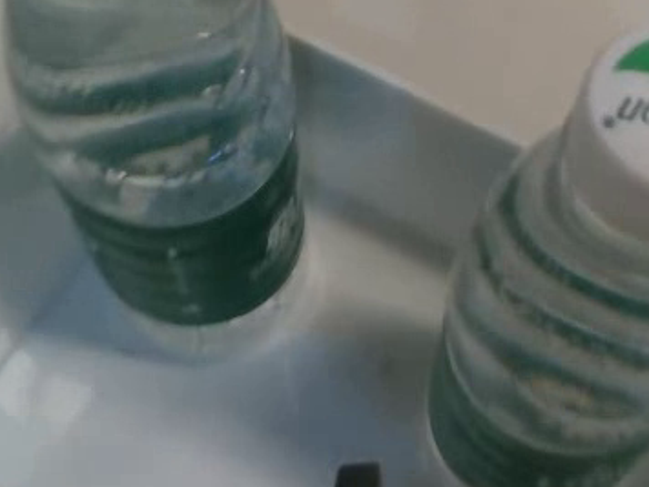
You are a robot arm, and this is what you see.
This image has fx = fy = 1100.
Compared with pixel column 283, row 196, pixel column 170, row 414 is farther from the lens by 5.4 cm.
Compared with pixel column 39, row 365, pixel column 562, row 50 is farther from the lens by 5.8 cm.
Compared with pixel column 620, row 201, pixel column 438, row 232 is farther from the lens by 18.9 cm.
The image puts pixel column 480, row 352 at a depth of 22.6 cm.
